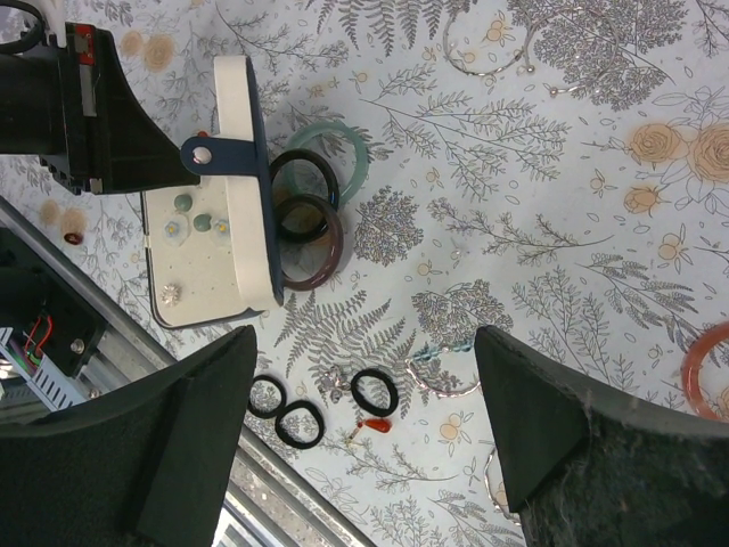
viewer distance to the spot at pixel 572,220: 311 mm
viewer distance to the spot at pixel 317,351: 368 mm
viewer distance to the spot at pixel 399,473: 339 mm
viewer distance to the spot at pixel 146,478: 76 mm
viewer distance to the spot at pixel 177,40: 441 mm
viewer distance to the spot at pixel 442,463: 329 mm
